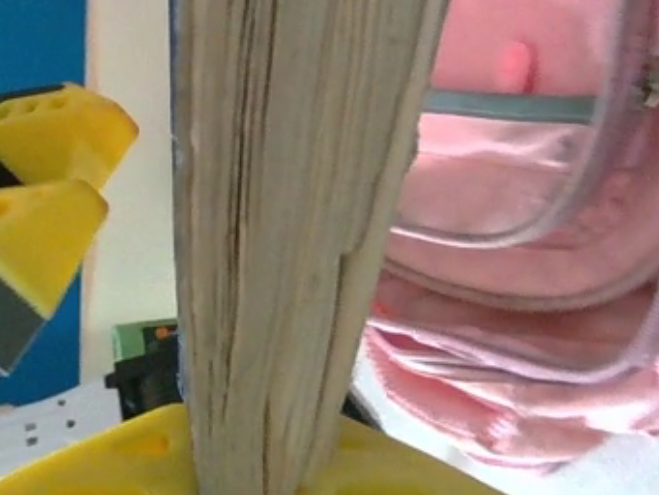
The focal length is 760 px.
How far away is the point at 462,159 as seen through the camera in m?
0.293

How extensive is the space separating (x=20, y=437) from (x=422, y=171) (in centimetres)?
35.9

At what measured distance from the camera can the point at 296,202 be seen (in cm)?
6.1

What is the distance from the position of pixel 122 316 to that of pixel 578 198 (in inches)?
28.35

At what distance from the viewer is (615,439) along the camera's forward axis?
35.1cm

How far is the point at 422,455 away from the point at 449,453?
390 millimetres

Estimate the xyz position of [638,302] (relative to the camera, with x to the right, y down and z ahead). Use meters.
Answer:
(0.100, 0.017, 0.267)

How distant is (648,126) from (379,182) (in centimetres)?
21.0

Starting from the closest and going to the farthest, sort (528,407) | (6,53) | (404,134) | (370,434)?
(404,134) < (370,434) < (528,407) < (6,53)

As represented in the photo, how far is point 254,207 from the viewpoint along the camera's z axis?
0.061 m

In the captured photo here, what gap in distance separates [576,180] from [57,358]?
0.741 meters

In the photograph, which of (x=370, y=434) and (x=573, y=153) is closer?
(x=370, y=434)

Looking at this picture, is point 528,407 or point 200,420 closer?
point 200,420

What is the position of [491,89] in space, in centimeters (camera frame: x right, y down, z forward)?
(5.9, -5.8, 28.4)

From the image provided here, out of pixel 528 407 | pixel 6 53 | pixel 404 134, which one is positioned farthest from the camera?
pixel 6 53

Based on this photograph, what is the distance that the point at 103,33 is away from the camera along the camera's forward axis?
0.725m

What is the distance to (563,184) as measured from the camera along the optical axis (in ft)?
0.822

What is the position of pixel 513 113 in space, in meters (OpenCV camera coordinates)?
(0.063, -0.047, 0.268)

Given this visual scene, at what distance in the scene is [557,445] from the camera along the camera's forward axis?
32.0 cm

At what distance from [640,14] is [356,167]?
0.666ft

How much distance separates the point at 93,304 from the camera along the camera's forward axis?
861 mm

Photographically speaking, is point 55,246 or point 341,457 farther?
point 55,246

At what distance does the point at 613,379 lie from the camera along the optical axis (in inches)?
10.64
